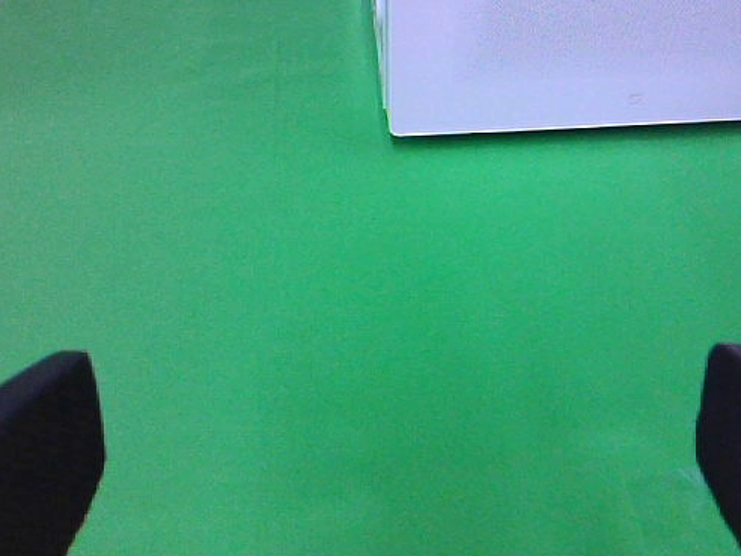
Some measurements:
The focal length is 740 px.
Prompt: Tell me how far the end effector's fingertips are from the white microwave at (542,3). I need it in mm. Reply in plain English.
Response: Measured at the fingertips, my distance to the white microwave at (542,3) is 398 millimetres.

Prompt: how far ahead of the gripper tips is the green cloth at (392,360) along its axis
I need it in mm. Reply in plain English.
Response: Along the gripper's pointing direction, the green cloth at (392,360) lies ahead of the fingertips by 274 millimetres.

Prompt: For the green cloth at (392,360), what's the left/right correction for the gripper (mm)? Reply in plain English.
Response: The horizontal offset in the image from the tool tip to the green cloth at (392,360) is 3 millimetres left.

